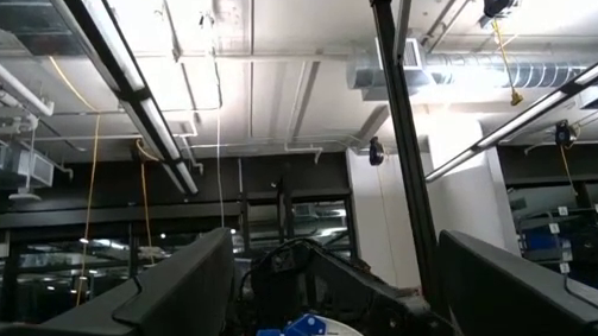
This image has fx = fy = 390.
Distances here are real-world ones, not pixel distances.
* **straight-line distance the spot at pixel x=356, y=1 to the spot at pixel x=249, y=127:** 2140 mm.
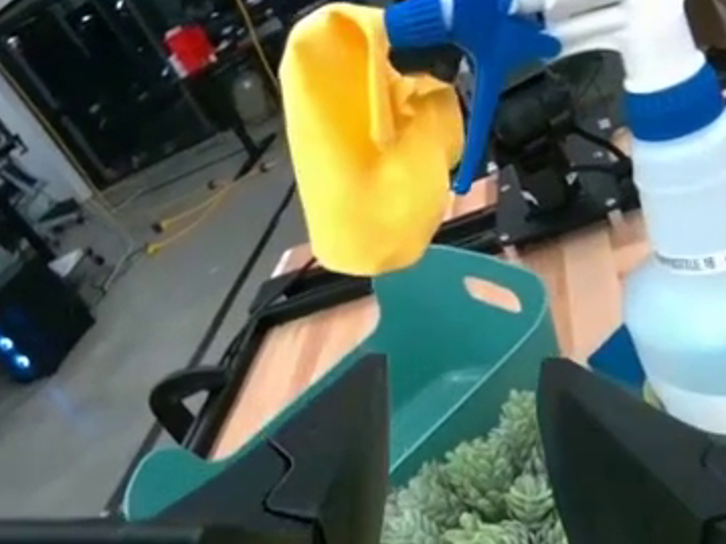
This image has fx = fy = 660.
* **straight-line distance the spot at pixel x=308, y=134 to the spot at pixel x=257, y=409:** 398 mm.
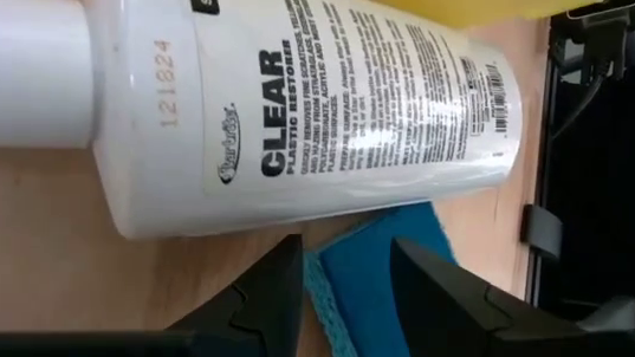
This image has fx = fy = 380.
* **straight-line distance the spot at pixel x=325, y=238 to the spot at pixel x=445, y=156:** 50 mm.
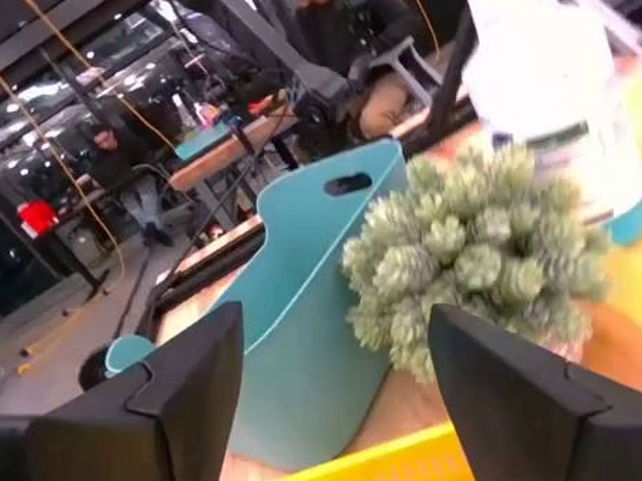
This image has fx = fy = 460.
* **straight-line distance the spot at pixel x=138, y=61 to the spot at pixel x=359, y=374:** 4272 mm.
